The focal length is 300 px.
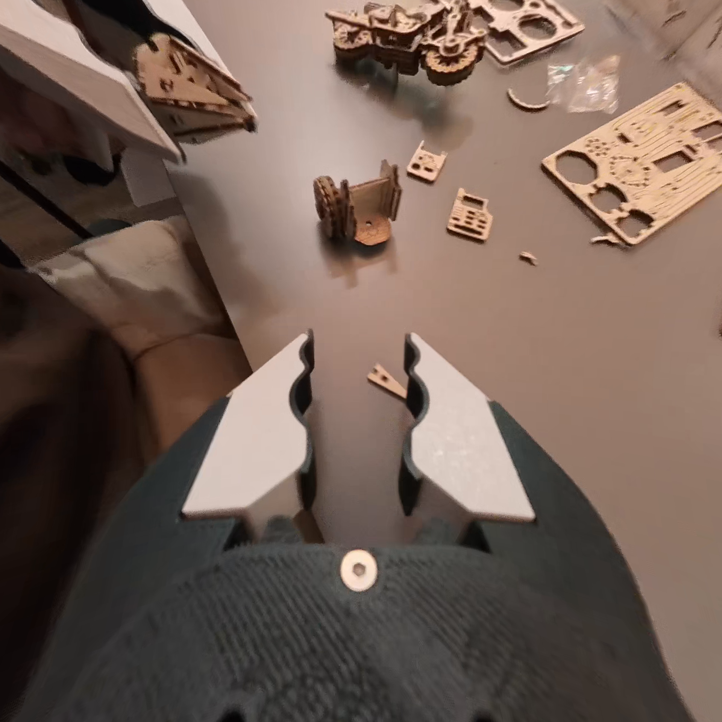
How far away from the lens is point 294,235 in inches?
8.11

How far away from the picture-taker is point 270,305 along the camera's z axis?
0.191m

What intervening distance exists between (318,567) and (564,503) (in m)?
0.052

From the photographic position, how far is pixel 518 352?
189mm

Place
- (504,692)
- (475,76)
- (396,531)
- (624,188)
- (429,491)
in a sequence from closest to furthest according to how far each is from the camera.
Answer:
(504,692) < (429,491) < (396,531) < (624,188) < (475,76)

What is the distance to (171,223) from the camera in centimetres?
31.3

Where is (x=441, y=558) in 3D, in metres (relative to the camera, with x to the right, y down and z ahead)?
(0.014, 0.033, 0.051)

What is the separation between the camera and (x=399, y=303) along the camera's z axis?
0.195m

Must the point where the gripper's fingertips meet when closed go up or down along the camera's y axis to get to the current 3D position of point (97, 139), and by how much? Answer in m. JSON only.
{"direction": "up", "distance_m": 0.085}

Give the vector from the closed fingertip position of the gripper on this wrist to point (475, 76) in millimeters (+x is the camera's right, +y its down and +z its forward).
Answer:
(96, -224, 101)

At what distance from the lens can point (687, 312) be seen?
0.201 meters

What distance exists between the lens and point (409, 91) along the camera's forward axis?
24.6 cm

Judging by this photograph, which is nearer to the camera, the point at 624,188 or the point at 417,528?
the point at 417,528

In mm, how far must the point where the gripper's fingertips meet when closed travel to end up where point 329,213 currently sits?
79

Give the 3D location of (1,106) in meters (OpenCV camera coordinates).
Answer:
(-0.172, -0.122, 0.145)

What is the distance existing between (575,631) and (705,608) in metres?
0.202

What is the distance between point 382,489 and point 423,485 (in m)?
0.103

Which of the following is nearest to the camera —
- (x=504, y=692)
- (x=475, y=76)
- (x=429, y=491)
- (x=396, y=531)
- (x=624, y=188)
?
(x=504, y=692)

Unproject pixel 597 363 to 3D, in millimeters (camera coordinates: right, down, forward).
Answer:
(148, 2, 189)

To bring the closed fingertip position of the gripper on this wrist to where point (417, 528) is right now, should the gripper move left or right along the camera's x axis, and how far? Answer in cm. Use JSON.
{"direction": "right", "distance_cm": 3.0}

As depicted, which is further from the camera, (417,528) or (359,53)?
(359,53)

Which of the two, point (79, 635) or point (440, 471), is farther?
point (440, 471)

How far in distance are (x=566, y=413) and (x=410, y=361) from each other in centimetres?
11.8

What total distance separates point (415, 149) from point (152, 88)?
177 millimetres

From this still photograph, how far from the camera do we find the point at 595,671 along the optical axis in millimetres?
40

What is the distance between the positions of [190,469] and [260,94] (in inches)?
11.51

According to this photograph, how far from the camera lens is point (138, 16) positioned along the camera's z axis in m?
0.130
